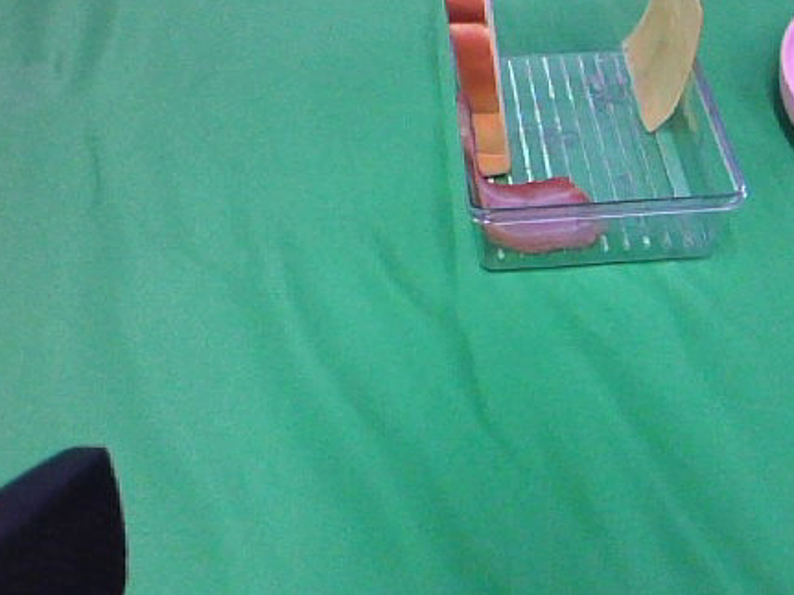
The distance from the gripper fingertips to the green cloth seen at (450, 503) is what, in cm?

26.8

